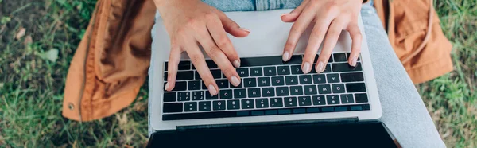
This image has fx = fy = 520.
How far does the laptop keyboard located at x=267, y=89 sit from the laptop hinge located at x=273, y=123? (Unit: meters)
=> Straight line: 0.048 m.
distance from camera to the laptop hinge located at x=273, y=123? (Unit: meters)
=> Around 0.709 m.
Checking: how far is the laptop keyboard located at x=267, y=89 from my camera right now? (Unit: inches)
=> Looks like 28.3 in.
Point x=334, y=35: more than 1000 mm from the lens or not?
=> No
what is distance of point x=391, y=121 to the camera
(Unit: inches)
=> Looks like 29.1 in.
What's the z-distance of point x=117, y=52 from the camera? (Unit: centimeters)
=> I'd estimate 92.1 cm.
